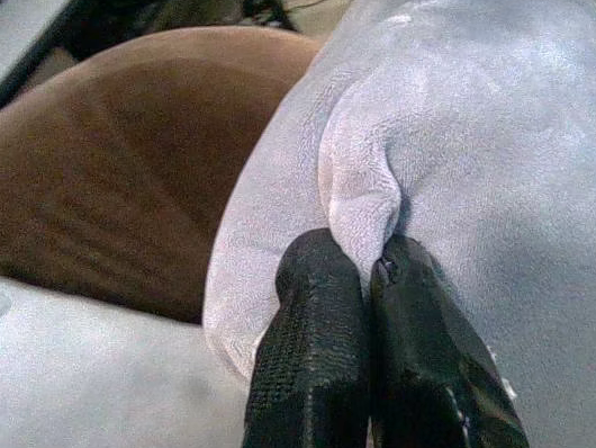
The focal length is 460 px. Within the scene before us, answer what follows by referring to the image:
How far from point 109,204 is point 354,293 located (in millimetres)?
538

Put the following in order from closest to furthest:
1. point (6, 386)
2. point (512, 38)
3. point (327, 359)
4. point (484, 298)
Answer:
point (327, 359)
point (484, 298)
point (512, 38)
point (6, 386)

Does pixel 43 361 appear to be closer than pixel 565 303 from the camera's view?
No

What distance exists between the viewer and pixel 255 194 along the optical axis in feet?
0.393

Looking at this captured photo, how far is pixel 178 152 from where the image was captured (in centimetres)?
53.8

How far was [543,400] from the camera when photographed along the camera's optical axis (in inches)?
3.80

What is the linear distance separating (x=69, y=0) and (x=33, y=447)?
72.9cm

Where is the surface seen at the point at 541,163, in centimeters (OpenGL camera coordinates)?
(5.9, 1.5, -10.9)

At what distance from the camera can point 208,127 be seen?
0.516m

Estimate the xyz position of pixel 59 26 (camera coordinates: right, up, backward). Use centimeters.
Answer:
(-39.5, 32.7, -77.4)

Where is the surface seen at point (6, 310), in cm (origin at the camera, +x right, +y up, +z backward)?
(-23.9, -7.1, -38.8)

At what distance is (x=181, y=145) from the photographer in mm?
533

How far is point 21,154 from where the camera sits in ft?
1.786

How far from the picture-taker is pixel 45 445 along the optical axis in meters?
0.329

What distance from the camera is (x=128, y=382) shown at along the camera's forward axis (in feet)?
1.215

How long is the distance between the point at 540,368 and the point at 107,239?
1.794 ft

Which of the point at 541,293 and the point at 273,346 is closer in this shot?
the point at 273,346

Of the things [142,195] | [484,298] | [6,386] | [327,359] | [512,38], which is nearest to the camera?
[327,359]

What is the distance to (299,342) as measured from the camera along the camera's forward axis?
0.207 ft

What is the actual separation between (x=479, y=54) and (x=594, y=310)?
71 mm

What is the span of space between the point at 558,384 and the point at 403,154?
0.061m

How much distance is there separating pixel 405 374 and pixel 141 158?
0.534m

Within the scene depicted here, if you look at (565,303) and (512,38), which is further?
(512,38)
